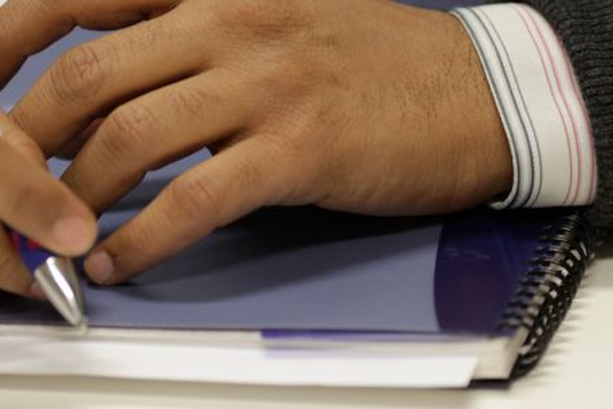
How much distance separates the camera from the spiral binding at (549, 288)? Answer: I'd estimate 54.3 centimeters.
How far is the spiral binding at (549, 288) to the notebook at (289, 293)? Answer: Roughly 6.7 centimeters.
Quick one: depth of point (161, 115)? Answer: I'd estimate 54.8 centimeters.
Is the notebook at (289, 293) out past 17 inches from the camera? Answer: Yes
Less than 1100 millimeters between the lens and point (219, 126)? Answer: Yes
